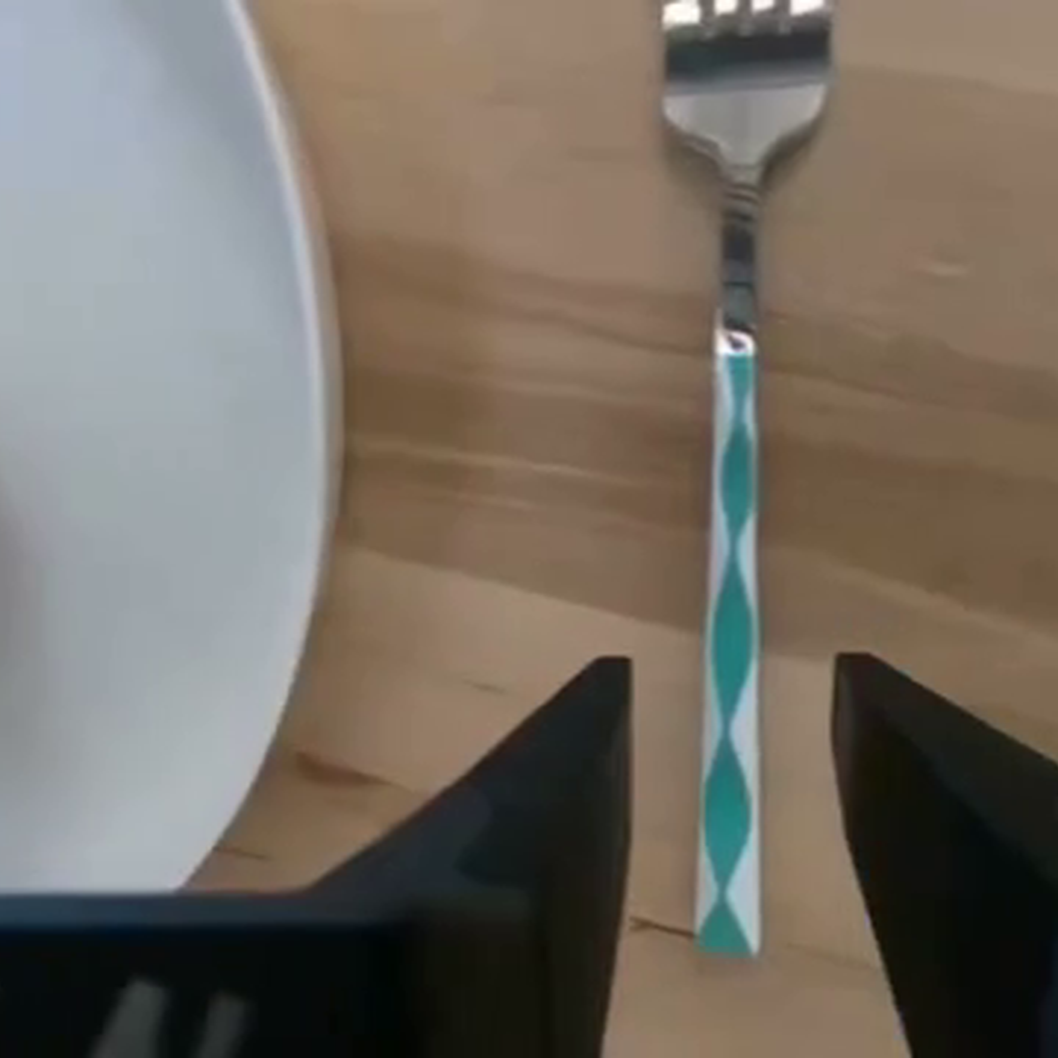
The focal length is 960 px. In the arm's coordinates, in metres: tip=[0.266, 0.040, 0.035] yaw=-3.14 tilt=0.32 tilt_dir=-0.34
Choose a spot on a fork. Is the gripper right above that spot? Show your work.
Fork: at (727, 442)
Spot straight below the gripper: (809, 571)
Gap right in the image ≈ -0.014 m
Gap up in the image ≈ 0.021 m
Image right, in the arm's axes = (cos(yaw), sin(yaw)) = (cos(-3.14), sin(-3.14)) = (-1.000, -0.002)
Image up, in the arm's axes = (-sin(yaw), cos(yaw)) = (0.002, -1.000)
Move = gap right × image right + gap up × image up = -0.014 × (-1.000, -0.002) + 0.021 × (0.002, -1.000) = (0.014, -0.021) m
Goal = tip + move = (0.266, 0.040) + (0.014, -0.021) = (0.280, 0.019) m
Length of the move = √(0.014² + (-0.021)²) = 0.025 m
Lined up (within 0.02 m)? 0.025 ≥ 0.02, so no
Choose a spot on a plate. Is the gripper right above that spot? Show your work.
Plate: at (107, 383)
Spot straight below the gripper: (809, 571)
Gap right in the image ≈ -0.133 m
Gap up in the image ≈ 0.026 m
Image right, in the arm's axes = (cos(yaw), sin(yaw)) = (cos(-3.14), sin(-3.14)) = (-1.000, -0.002)
Image up, in the arm's axes = (-sin(yaw), cos(yaw)) = (0.002, -1.000)
Move = gap right × image right + gap up × image up = -0.133 × (-1.000, -0.002) + 0.026 × (0.002, -1.000) = (0.133, -0.026) m
Goal = tip + move = (0.266, 0.040) + (0.133, -0.026) = (0.399, 0.014) m
Length of the move = √(0.133² + (-0.026)²) = 0.136 m
Lined up (within 0.02 m)? 0.136 ≥ 0.02, so no
